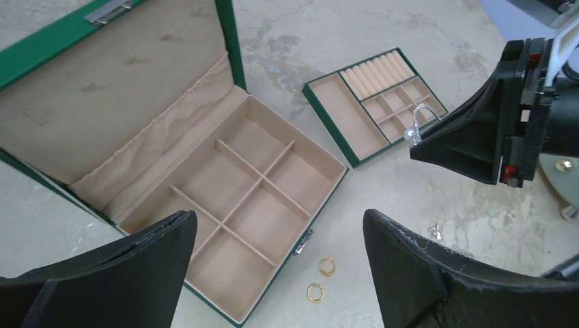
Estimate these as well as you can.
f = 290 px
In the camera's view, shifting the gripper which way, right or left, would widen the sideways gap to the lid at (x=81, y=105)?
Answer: Right
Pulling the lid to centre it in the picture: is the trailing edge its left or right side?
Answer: Left
